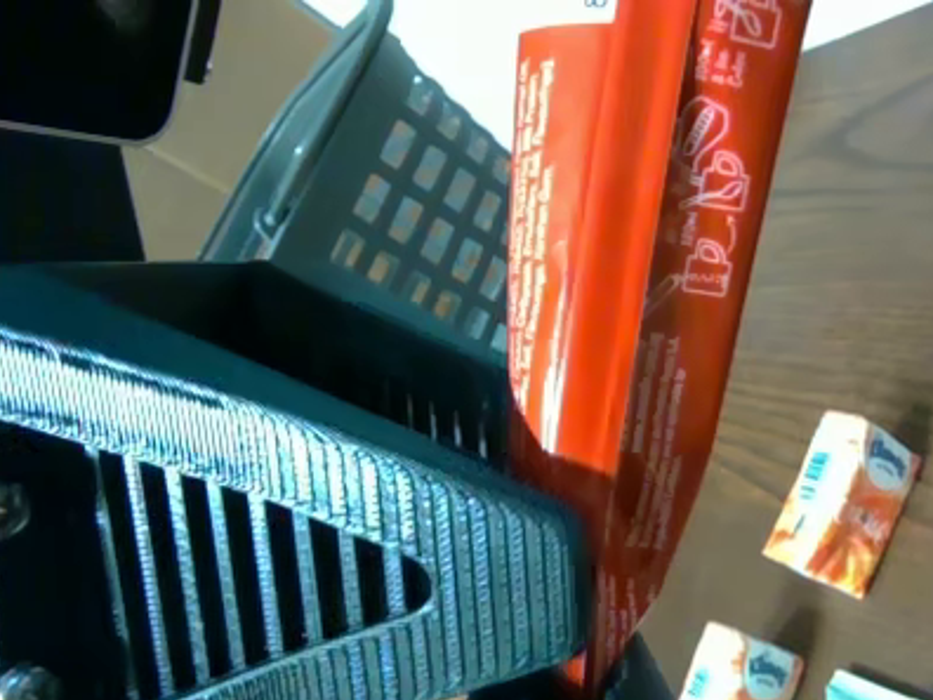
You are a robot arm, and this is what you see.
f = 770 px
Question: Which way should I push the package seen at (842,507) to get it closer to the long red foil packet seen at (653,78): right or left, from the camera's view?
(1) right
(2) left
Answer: 2

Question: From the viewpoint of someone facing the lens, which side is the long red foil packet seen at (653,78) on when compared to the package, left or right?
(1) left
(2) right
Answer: 2

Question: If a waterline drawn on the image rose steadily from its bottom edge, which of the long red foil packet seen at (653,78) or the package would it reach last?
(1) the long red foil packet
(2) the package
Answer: 1

